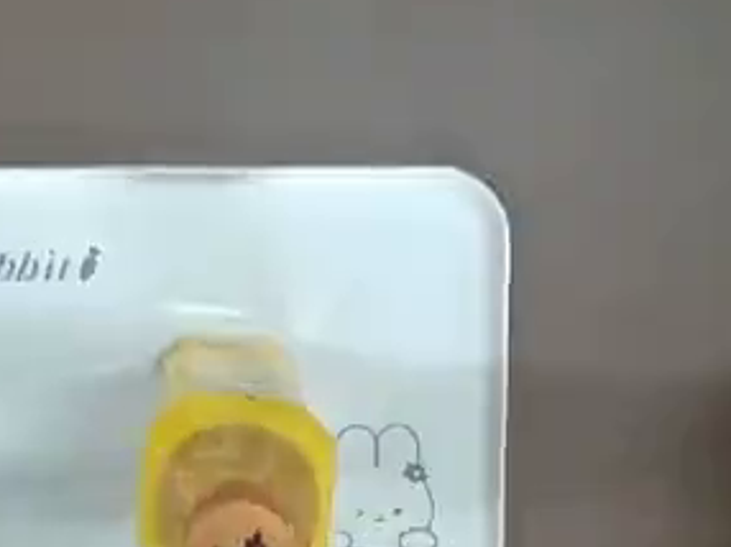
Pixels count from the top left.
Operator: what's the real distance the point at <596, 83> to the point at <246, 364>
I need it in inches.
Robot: 8.2in or so.
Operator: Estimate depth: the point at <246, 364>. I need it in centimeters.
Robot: It's roughly 45.9cm from the lens.
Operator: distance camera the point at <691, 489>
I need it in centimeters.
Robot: Approximately 50.1cm.
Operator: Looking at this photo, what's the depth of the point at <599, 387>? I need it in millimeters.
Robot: Estimated at 490mm.
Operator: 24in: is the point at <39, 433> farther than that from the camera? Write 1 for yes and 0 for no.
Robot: 0
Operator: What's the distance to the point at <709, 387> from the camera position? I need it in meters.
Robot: 0.499m, roughly.
